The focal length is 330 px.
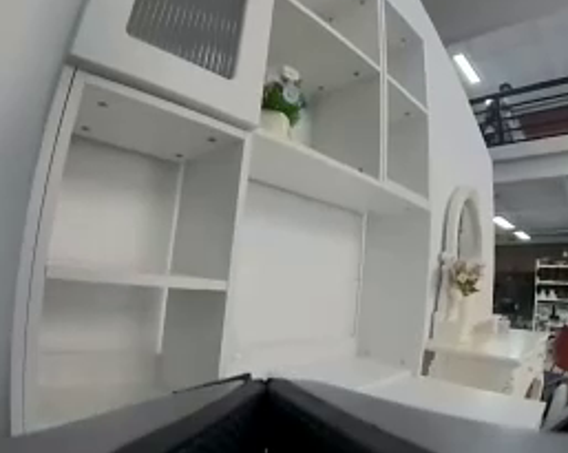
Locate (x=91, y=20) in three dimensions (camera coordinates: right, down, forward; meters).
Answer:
(-0.238, -0.258, 0.339)

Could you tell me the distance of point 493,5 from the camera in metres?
4.18

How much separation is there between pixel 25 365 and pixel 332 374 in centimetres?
72.2

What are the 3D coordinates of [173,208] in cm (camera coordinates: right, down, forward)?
(-23.4, -3.7, 68.2)

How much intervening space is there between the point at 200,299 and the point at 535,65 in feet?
20.19

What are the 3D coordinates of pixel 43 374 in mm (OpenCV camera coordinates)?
(-425, 268, 485)

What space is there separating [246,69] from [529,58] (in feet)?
19.63

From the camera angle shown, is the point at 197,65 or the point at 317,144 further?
the point at 317,144

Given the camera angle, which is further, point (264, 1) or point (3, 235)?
point (264, 1)

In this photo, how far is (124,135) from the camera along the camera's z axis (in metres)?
0.53

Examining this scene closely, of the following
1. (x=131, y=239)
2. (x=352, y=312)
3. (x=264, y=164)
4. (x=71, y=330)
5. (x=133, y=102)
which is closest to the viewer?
(x=133, y=102)

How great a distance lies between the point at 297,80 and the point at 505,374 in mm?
1372

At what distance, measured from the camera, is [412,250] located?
101.4 cm

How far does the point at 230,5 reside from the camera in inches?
19.19

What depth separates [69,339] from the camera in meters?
0.53

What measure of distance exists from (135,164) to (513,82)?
236.22 inches

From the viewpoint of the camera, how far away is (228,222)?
51.4cm

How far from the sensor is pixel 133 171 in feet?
2.05

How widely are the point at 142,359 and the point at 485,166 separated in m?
2.67

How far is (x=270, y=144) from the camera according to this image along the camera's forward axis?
1.899ft

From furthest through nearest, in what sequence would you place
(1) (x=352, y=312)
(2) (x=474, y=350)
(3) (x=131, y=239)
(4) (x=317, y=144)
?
1. (2) (x=474, y=350)
2. (1) (x=352, y=312)
3. (4) (x=317, y=144)
4. (3) (x=131, y=239)

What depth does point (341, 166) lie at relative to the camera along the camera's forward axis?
2.243 feet

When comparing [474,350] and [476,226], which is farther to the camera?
[476,226]
